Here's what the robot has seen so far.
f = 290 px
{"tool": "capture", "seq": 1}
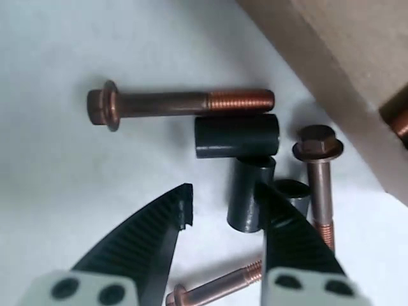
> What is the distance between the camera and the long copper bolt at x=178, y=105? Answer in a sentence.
It's roughly 11 centimetres from the lens.
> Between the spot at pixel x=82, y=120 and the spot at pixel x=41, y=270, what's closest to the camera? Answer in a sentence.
The closer one is the spot at pixel x=82, y=120.
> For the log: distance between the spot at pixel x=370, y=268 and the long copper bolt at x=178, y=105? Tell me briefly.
Estimated: 13 centimetres.
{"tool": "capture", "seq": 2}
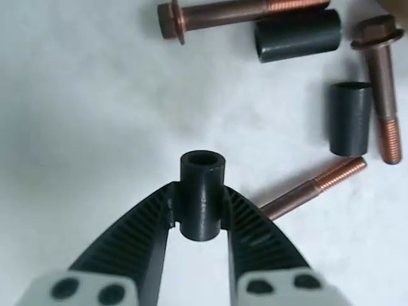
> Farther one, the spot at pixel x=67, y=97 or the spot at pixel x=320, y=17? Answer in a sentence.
The spot at pixel x=67, y=97 is further.
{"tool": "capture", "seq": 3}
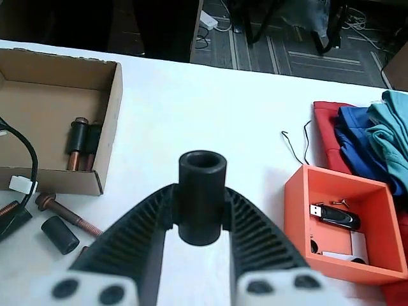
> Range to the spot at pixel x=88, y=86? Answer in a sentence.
It's about 37 centimetres away.
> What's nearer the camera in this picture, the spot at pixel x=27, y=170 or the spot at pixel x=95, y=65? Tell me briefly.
The spot at pixel x=27, y=170, by the look of it.
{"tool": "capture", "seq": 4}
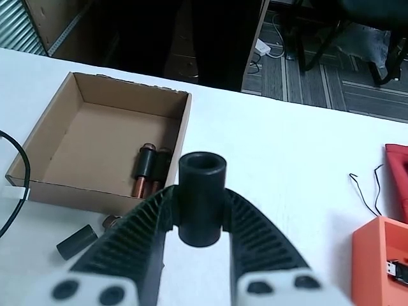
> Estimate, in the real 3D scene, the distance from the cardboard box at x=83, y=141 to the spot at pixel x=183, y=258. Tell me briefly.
Roughly 18 centimetres.
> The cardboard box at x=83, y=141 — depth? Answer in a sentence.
The cardboard box at x=83, y=141 sits about 35 centimetres away.
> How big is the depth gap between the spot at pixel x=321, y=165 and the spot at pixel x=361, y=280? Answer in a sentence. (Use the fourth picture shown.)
Depth difference is 10 centimetres.
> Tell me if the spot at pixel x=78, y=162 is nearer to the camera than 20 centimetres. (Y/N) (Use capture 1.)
Y
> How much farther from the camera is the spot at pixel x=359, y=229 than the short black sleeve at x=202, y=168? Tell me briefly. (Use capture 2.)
Just about 6 centimetres.
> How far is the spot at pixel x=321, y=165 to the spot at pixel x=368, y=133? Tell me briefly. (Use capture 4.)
Around 10 centimetres, point to point.
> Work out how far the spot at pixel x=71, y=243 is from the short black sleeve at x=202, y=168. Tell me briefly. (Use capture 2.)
About 12 centimetres.
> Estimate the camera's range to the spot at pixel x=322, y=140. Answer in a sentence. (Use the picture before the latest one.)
It's 39 centimetres away.
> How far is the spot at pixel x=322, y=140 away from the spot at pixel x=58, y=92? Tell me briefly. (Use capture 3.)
Estimated: 35 centimetres.
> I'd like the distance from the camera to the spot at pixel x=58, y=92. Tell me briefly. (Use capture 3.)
Estimated at 36 centimetres.
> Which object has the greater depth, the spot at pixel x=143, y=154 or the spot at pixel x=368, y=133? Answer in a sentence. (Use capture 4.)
The spot at pixel x=368, y=133 is deeper.
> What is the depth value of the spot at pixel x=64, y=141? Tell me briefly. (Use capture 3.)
Maybe 33 centimetres.
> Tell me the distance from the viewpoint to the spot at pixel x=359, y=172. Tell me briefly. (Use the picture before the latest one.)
Looks like 34 centimetres.
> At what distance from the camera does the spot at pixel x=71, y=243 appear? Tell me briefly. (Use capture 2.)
Close to 18 centimetres.
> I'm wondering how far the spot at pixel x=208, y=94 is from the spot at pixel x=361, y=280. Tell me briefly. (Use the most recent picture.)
29 centimetres or so.
